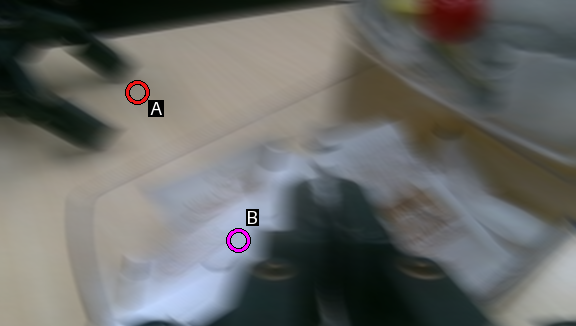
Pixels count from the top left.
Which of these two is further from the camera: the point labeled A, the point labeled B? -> The point labeled A
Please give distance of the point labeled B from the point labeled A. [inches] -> Approx. 8.5 inches
